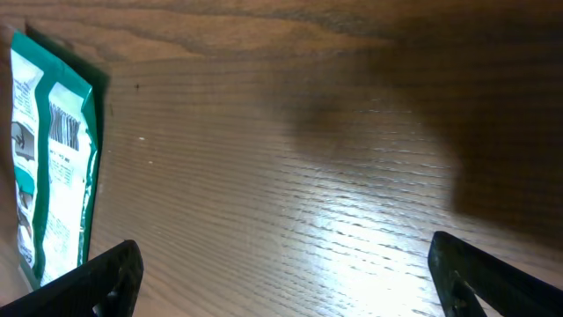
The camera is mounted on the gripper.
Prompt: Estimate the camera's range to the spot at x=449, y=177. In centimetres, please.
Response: It's 11 cm away.

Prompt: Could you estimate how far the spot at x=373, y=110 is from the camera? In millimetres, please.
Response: I'd estimate 117 mm.

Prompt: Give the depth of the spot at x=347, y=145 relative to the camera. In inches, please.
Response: It's 5 in away.

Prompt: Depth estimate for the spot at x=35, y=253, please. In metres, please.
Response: The depth is 0.30 m.

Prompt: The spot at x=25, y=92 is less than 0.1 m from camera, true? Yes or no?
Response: No

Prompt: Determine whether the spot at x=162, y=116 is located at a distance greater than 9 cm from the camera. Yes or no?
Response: Yes

